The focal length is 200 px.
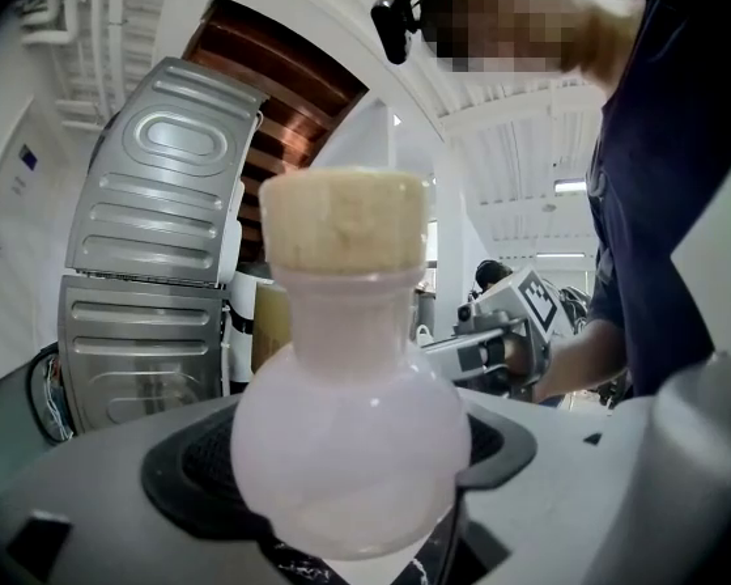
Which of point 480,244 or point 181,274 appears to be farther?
point 480,244

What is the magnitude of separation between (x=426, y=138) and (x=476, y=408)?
2.138 metres

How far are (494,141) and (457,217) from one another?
109.2 centimetres

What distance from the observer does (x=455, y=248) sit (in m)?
1.775

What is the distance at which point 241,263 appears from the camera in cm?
127.6

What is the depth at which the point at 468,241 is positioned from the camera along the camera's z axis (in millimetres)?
1897

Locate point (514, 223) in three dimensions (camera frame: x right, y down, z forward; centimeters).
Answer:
(320.1, -148.3, 360.9)

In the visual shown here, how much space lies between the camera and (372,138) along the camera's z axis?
4.204ft

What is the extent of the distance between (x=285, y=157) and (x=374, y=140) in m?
0.815

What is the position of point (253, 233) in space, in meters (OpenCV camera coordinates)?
(-1.283, -0.689, 2.014)

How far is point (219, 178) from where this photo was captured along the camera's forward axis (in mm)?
500

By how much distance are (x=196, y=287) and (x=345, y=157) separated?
1.500 m

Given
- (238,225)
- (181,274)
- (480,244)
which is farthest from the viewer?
(480,244)

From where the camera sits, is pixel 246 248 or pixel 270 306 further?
pixel 246 248

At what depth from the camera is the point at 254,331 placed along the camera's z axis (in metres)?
0.842

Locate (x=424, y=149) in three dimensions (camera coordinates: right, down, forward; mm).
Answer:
(655, -1536, 1844)

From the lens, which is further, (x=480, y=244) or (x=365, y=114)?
(x=480, y=244)

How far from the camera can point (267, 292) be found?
75.5 centimetres

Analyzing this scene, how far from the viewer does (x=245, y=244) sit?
2.123m

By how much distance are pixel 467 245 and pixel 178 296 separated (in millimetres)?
2137

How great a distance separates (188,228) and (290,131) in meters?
1.460

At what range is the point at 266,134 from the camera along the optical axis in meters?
1.179

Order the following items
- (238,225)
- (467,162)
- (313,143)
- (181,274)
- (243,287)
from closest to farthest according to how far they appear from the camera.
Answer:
(181,274) < (238,225) < (243,287) < (313,143) < (467,162)
